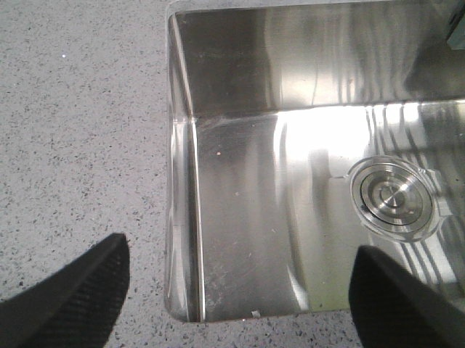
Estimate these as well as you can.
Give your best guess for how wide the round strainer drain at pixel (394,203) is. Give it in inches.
around 4.3 in
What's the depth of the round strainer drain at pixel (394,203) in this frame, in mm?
around 502 mm
